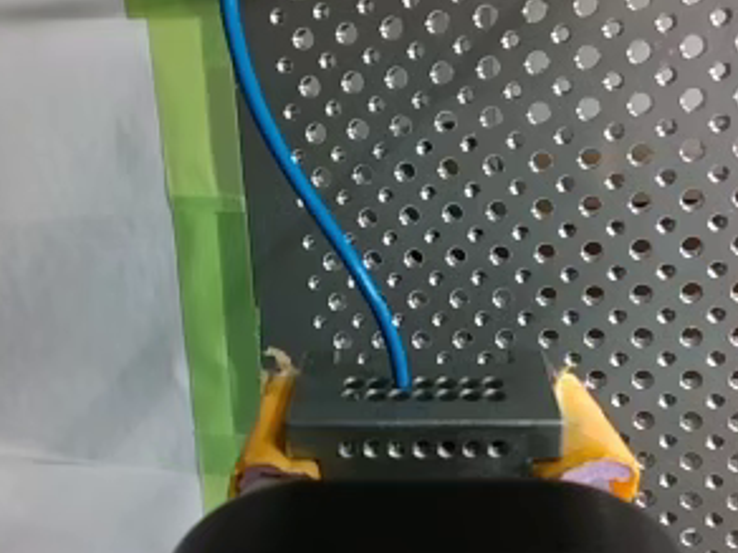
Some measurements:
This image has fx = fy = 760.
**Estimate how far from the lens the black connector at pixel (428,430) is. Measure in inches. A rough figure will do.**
5 inches

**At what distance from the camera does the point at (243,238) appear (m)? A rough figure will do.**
0.37 meters

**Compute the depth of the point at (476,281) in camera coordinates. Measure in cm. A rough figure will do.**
35 centimeters

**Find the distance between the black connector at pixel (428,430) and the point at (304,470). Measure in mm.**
21 millimeters

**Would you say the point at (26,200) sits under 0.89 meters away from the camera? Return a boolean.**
true

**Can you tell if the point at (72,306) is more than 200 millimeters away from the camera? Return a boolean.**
true

